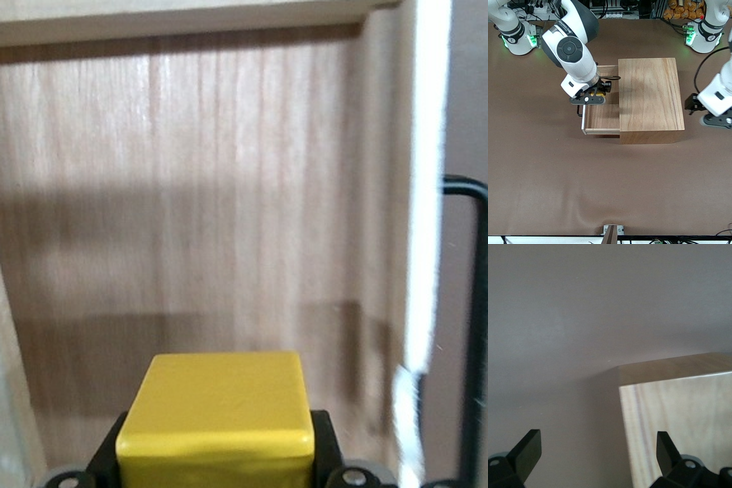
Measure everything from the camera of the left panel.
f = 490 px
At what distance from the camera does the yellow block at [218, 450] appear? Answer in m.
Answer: about 0.116 meters
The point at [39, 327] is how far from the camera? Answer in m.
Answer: about 0.240 meters
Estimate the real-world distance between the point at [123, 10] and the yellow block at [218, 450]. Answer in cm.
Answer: about 14.6 centimeters
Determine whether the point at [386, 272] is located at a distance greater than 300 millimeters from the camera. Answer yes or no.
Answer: no
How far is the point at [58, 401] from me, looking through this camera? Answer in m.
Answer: about 0.250 meters
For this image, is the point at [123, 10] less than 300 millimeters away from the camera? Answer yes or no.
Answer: yes
